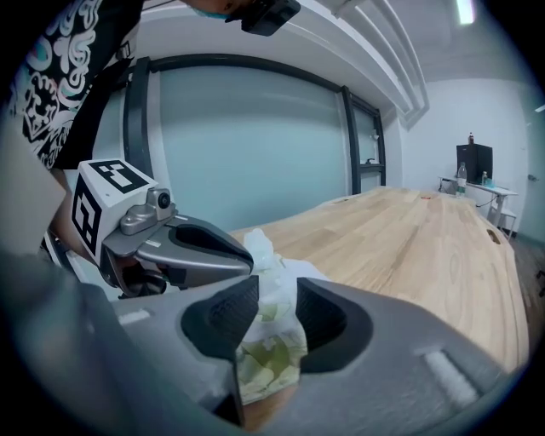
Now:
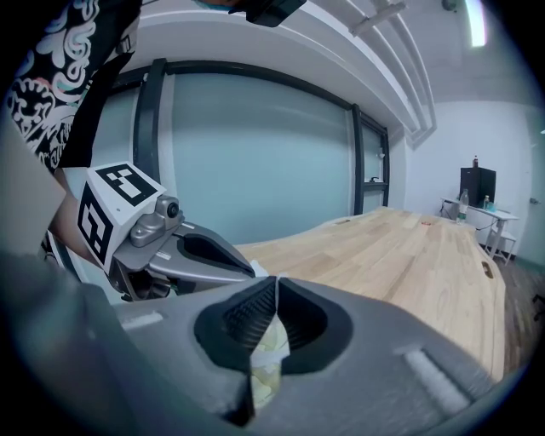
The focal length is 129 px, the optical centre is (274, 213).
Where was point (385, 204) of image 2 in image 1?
[383, 184]
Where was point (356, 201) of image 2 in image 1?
[353, 183]
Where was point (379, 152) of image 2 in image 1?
[373, 133]
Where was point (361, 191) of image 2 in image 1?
[357, 172]
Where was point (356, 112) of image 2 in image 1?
[346, 94]
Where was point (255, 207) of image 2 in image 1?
[252, 195]
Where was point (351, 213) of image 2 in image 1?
[349, 193]
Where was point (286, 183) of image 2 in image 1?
[281, 168]
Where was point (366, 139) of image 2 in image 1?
[359, 121]
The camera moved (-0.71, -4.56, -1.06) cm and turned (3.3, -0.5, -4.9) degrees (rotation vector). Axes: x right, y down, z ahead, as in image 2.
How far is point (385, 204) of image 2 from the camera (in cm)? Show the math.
Same point in image 1: (383, 184)
Lens distortion: too large to triangulate
Depth: about 172.5 cm
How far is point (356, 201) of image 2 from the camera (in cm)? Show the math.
Same point in image 1: (353, 183)
Lens distortion: too large to triangulate
Depth: about 128.6 cm
